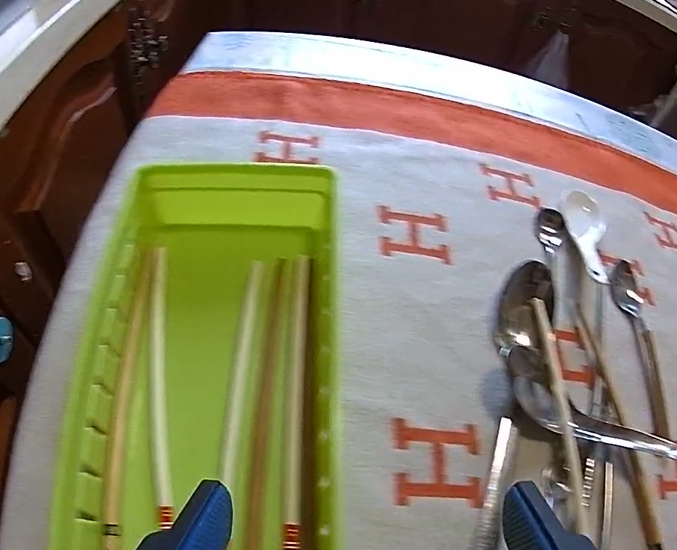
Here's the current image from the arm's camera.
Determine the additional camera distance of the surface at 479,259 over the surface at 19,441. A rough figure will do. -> Roughly 105 mm.
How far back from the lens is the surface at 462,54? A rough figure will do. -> Roughly 950 mm.
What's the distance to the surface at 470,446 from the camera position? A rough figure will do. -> Roughly 221 mm.
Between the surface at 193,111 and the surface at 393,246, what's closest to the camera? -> The surface at 393,246.
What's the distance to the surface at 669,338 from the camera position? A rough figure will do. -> Roughly 284 mm.
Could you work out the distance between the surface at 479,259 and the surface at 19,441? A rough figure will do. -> Roughly 302 mm.
